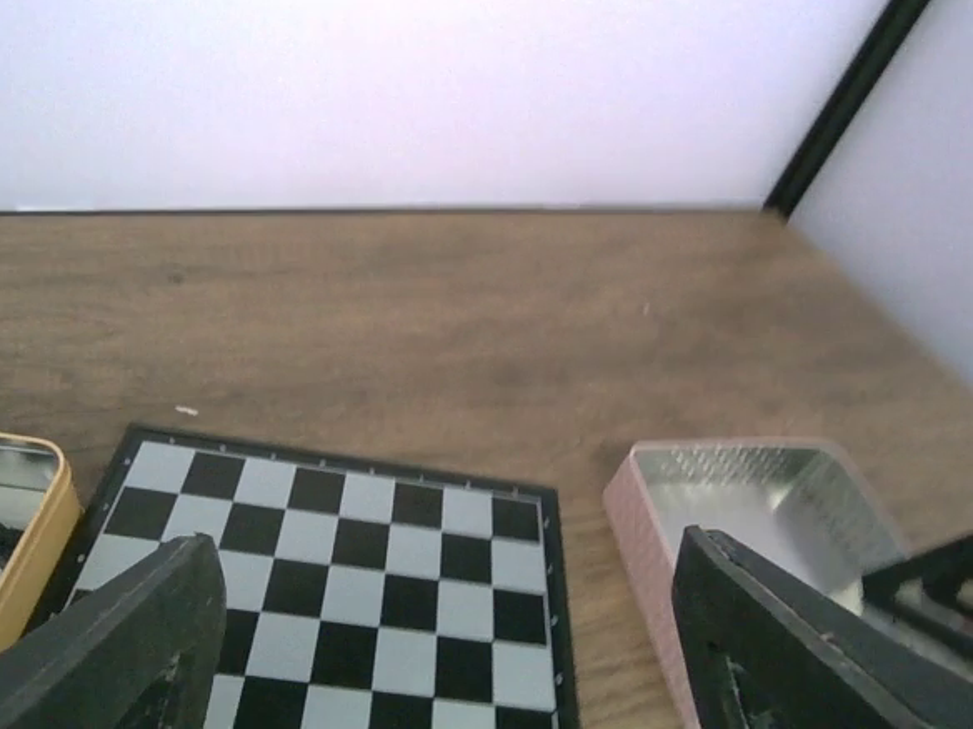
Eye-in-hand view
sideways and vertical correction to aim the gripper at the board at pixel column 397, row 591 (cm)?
2.8 cm left, 21.2 cm down
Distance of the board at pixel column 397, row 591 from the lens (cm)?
36.5 cm
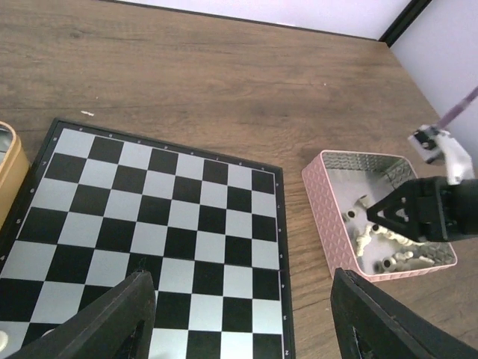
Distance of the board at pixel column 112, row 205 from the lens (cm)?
29.6 cm
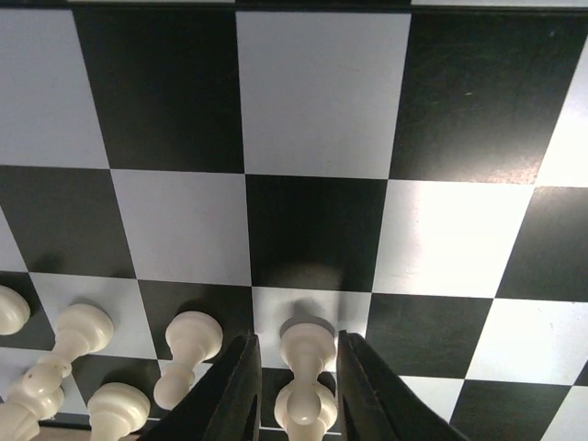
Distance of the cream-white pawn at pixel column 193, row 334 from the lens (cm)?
9.7 cm
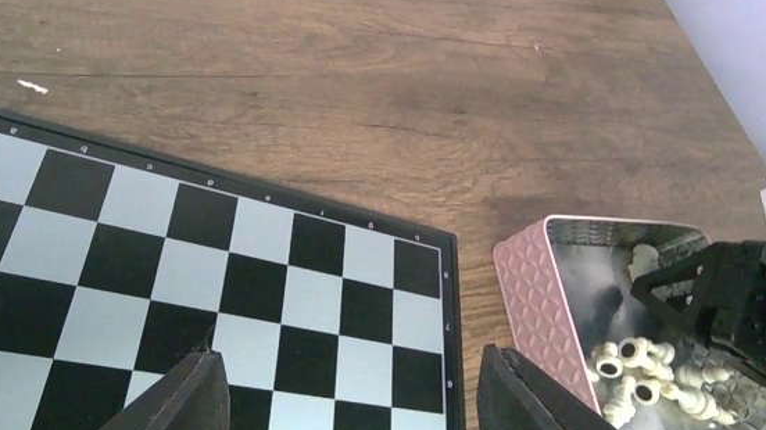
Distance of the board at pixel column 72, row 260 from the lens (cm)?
24.1 cm
